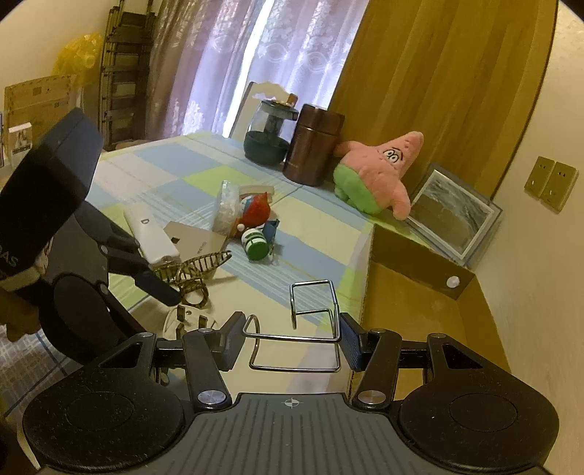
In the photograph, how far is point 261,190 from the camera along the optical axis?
432 millimetres

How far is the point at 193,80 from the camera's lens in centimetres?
154.0

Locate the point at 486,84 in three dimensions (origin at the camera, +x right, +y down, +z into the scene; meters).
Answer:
(0.487, -0.419, 0.454)

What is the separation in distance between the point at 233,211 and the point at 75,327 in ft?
0.913

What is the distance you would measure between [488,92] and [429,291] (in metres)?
0.533

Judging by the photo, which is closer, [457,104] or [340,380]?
[340,380]

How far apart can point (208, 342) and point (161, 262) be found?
22.2 cm

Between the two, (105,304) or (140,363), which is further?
(105,304)

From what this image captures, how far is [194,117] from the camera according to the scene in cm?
167.1

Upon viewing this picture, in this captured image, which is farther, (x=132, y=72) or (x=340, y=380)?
(x=132, y=72)

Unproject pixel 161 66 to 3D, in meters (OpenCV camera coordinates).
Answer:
(-1.002, -1.436, 1.574)

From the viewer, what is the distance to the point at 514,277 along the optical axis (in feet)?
1.219

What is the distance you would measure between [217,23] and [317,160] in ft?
5.137

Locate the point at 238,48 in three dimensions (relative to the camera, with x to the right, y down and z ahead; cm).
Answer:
(-32.9, -128.2, 134.3)

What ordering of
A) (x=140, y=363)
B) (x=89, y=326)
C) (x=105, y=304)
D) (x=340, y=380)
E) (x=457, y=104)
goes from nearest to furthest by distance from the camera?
(x=140, y=363)
(x=89, y=326)
(x=105, y=304)
(x=340, y=380)
(x=457, y=104)

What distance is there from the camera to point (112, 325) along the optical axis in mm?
124

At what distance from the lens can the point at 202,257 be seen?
286 millimetres

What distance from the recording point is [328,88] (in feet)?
4.481

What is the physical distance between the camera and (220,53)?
55.16 inches

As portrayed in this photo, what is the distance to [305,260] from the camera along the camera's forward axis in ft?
1.305

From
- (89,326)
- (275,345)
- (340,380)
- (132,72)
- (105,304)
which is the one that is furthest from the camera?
(132,72)

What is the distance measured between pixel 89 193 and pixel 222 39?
1.644 m

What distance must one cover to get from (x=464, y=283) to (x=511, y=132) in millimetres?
447
